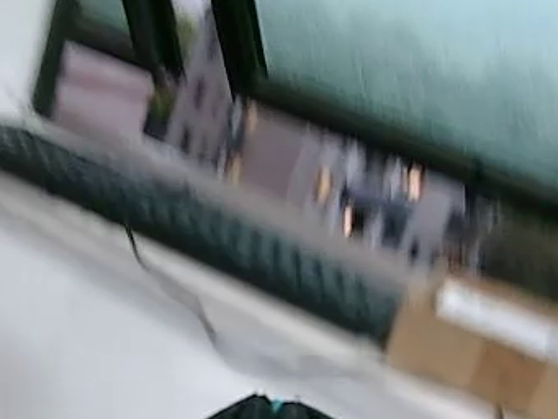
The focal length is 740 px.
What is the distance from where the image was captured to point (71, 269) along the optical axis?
2.411 feet

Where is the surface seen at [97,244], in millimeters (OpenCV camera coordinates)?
(-168, 33, 708)

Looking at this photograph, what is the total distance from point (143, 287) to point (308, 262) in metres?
0.15

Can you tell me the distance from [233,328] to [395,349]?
0.530 ft

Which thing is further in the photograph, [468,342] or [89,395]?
[89,395]

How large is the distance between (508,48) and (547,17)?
0.211 ft

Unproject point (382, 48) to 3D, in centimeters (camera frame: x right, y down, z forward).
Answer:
(13.7, -21.2, 99.2)

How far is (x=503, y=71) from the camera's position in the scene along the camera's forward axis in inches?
35.58

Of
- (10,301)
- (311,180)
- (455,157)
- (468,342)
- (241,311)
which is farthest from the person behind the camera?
(311,180)

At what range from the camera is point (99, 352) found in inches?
28.25

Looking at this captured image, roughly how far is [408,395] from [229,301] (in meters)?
0.18

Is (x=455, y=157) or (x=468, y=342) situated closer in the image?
(x=468, y=342)

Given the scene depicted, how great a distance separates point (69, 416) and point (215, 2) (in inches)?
23.02

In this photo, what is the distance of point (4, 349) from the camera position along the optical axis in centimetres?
78.2

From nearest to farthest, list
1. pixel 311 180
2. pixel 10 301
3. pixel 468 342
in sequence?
pixel 468 342
pixel 10 301
pixel 311 180

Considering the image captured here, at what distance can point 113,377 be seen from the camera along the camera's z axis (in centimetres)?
70.8

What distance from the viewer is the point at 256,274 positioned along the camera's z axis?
2.074ft

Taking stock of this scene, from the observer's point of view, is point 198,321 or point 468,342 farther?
point 198,321

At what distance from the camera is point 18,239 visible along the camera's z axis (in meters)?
0.77

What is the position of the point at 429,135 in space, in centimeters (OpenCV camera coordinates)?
(20.7, -10.3, 102.0)

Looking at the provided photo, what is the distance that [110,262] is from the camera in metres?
0.70

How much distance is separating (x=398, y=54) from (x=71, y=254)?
19.71 inches

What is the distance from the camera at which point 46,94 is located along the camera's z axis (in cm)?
93.3
